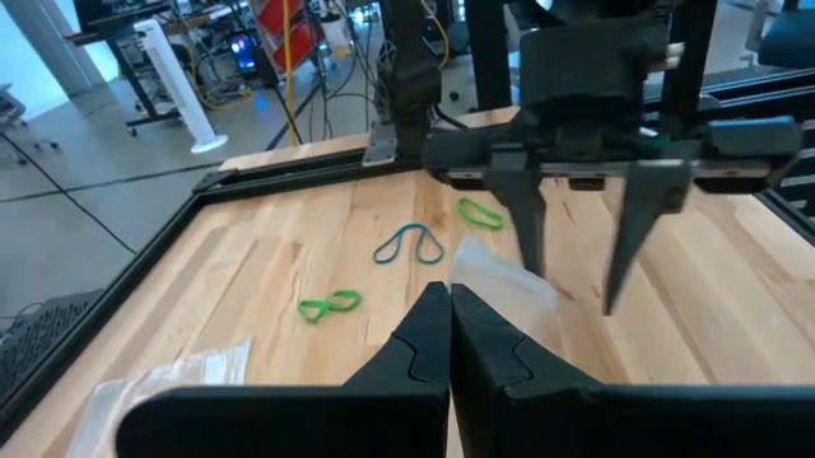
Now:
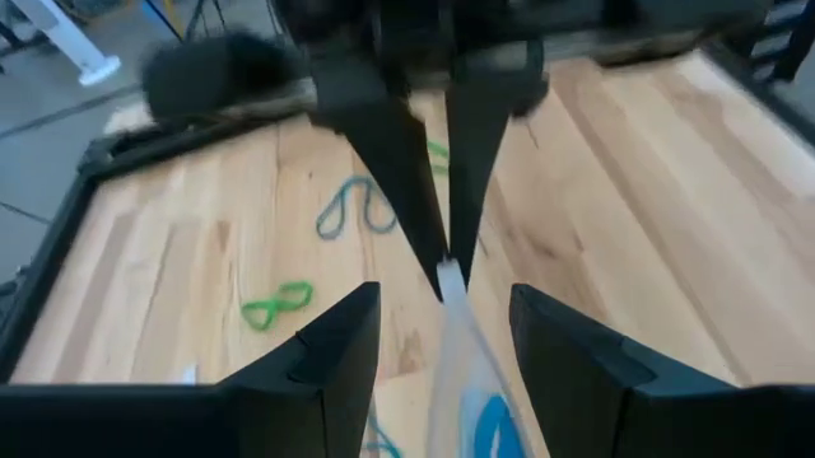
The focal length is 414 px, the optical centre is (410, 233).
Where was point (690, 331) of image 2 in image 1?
[688, 369]
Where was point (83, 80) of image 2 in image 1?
[194, 149]
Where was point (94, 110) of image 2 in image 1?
[192, 172]
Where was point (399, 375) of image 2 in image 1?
hidden
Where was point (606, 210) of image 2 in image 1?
hidden
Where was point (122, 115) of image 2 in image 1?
[234, 160]
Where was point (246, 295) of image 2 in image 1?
[304, 297]
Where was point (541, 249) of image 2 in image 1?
[562, 292]
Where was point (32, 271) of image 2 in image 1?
[136, 259]
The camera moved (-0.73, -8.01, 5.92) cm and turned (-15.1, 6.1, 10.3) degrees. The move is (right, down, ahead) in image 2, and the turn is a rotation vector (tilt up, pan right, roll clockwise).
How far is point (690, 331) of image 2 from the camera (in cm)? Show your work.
Match in image 1: (688, 369)
Lens distortion: small
Corrected for the turn = (688, 369) rotated by (15.1, -6.1, -10.3) degrees = (629, 209)
Disparity in y = 209 - 331 = -122 px
Pixels from centre = 209 - 233 = -24 px
Depth = (focal length * move down - pixels from centre * move ahead) / disparity = (414 * (-8.01) - (-24) * 5.92) / (-122) = (-3316.14 - (-142.08)) / (-122) = -3174.06 / (-122) = 26.0 cm
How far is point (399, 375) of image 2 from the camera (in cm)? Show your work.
Match in image 1: hidden, so can't triangulate
Depth ≈ 29.5 cm
